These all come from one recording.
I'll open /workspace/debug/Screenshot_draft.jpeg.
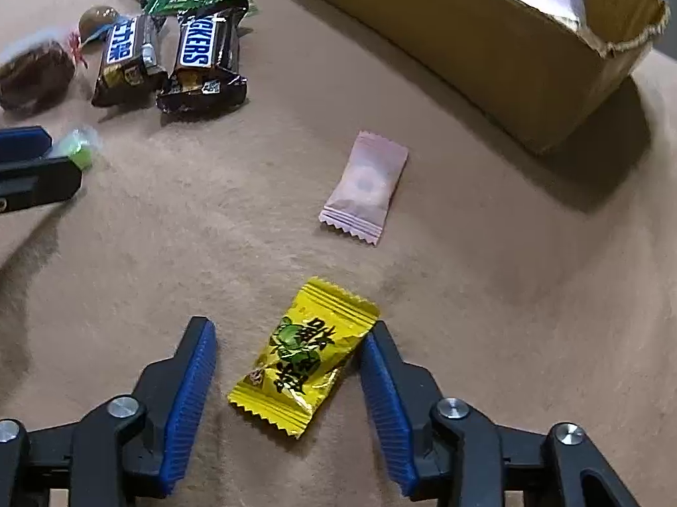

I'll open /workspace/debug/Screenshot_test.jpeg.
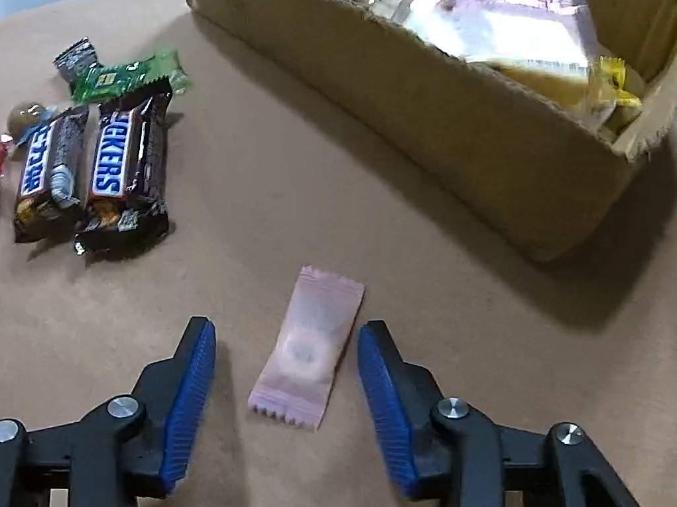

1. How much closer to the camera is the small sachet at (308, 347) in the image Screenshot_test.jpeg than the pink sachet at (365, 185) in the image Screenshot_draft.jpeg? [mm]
28 millimeters
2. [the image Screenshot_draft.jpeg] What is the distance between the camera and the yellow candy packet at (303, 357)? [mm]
109 millimeters
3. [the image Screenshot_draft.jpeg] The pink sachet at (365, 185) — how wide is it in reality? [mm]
21 millimeters
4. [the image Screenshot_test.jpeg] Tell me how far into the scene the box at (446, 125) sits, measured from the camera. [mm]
115 millimeters
